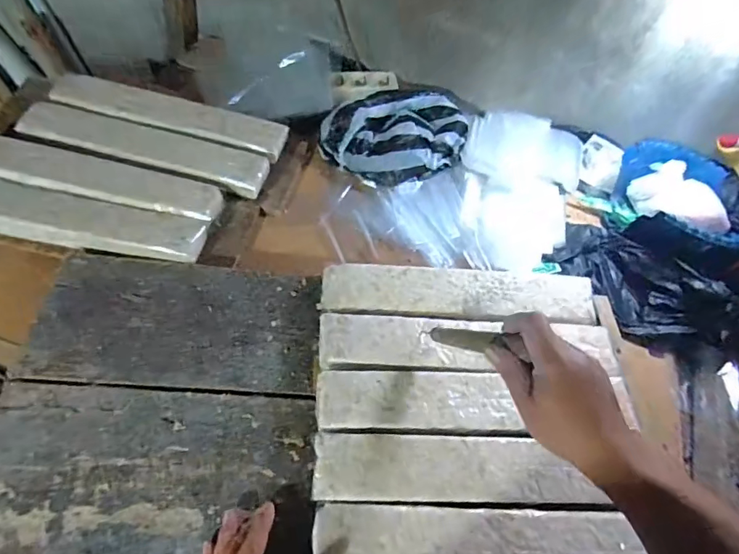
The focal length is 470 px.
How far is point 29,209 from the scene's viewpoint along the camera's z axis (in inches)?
24.59

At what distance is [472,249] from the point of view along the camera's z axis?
0.727 metres

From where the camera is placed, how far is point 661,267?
2.251ft

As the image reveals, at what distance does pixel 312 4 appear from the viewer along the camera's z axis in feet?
2.782

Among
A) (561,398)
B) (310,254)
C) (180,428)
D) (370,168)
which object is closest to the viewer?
(561,398)

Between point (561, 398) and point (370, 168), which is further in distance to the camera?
point (370, 168)

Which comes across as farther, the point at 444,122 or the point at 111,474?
the point at 444,122

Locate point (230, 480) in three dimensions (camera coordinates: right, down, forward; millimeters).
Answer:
(-143, 210, 480)

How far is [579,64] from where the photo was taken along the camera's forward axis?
773mm

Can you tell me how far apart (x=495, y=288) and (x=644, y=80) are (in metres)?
0.452

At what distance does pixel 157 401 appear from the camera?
1.674 ft

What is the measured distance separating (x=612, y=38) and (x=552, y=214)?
28.0cm

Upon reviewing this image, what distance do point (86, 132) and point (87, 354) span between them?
37.3 cm

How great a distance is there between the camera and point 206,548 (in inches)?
17.14

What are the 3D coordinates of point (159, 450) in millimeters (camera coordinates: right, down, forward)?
(-219, 181, 487)

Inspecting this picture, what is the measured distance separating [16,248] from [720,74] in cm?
103.4

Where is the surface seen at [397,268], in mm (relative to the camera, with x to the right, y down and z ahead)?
(38, -11, 616)

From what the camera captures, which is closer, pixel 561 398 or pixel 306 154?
pixel 561 398

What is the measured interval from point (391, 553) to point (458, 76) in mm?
775

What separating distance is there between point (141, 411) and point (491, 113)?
0.741 meters

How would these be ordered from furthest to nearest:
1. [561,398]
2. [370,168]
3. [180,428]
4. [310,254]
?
[370,168] → [310,254] → [180,428] → [561,398]

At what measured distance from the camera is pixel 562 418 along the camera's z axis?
1.235ft

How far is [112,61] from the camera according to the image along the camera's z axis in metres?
1.131
